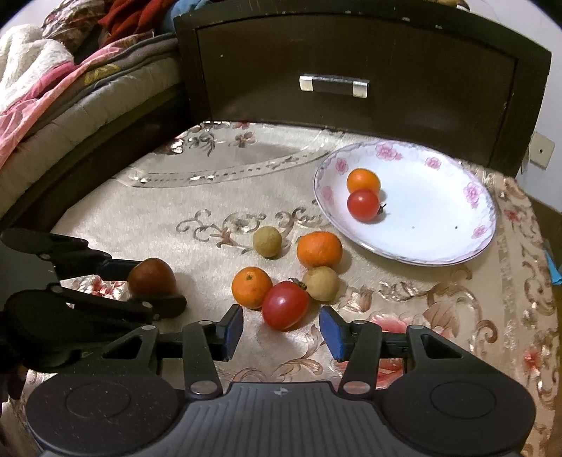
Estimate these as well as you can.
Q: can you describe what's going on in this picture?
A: several small round red, orange and greenish-brown fruits or vegetables sit on a patterned cloth, and a couple more are in a white dish. a black gripper on the left is by another round orange-brown one, and a black game controller-like device is at the bottom. behind it all is a dark panel with a silver handle, with a pile of fabrics off to the left.
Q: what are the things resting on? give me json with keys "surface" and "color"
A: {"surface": "patterned cloth", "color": "beige"}
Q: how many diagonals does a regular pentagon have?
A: a regular pentagon has five diagonals.
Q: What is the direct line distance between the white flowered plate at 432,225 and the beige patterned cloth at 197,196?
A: About 25.1 cm
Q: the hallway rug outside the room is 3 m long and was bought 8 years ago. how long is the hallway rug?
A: 3 m long
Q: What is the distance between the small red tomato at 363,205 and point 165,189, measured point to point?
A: About 23.7 cm
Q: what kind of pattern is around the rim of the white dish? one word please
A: floral
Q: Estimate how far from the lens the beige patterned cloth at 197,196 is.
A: About 28.5 cm
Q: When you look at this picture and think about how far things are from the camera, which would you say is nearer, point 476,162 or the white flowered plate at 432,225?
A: The white flowered plate at 432,225
